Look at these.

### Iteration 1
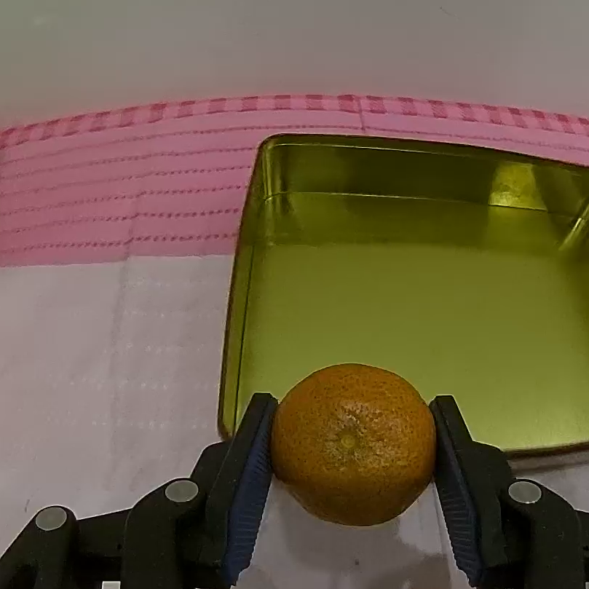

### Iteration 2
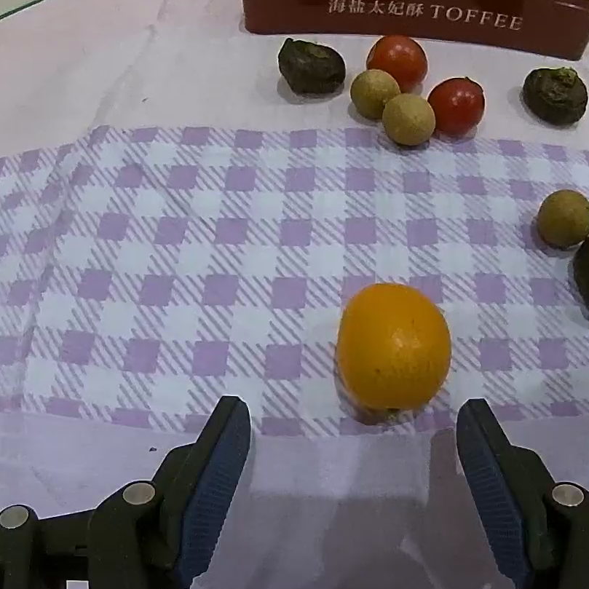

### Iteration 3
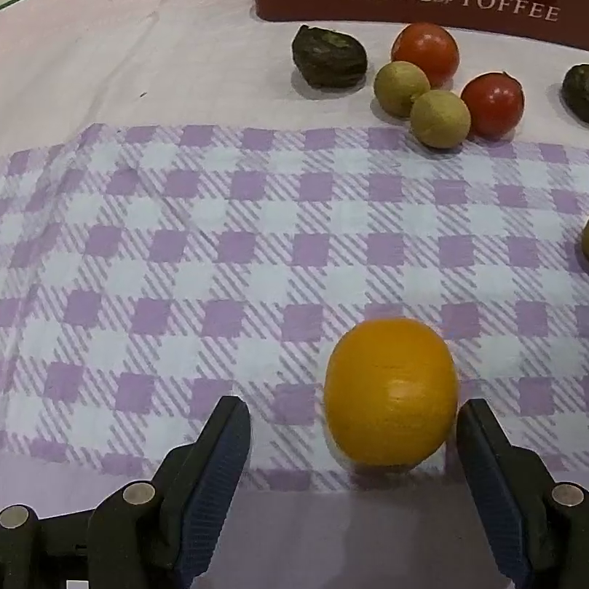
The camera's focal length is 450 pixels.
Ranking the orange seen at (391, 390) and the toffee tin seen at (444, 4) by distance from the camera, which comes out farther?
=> the toffee tin
